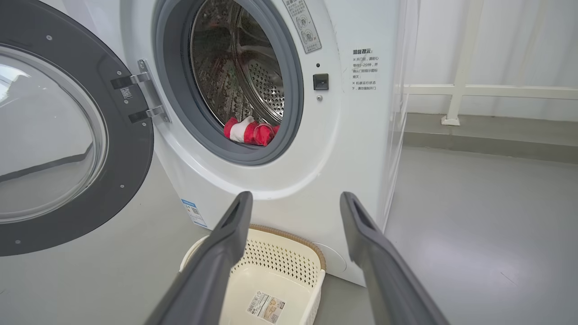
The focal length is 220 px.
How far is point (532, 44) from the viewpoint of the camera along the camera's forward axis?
76.8 cm

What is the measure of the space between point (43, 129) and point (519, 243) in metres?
1.058

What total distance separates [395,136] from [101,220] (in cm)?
62.3

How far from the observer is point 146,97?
481mm

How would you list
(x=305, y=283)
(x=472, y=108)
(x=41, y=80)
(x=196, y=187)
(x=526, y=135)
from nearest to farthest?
1. (x=41, y=80)
2. (x=305, y=283)
3. (x=196, y=187)
4. (x=526, y=135)
5. (x=472, y=108)

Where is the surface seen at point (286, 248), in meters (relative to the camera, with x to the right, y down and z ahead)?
(-0.005, 0.201, 0.511)

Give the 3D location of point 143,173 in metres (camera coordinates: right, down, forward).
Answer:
(-0.336, 0.028, 0.511)

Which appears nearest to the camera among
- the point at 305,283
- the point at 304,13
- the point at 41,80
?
the point at 304,13

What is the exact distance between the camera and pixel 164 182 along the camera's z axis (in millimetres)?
1056

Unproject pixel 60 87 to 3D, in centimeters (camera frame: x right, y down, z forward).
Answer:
(-39.3, -12.7, 36.5)

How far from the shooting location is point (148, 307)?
53.7 centimetres

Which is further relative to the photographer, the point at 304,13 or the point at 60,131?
the point at 60,131

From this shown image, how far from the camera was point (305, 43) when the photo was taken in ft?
0.957

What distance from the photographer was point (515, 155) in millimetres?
821

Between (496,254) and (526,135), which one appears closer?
(496,254)

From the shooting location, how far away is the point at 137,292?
0.579m

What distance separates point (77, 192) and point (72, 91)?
19.8cm

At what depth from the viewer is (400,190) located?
0.761 m

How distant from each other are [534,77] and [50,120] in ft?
4.861

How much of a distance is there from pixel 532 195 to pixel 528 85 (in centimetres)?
49.5

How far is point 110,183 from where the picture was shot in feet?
1.529

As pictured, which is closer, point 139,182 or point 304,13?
point 304,13

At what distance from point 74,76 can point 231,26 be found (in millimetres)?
354
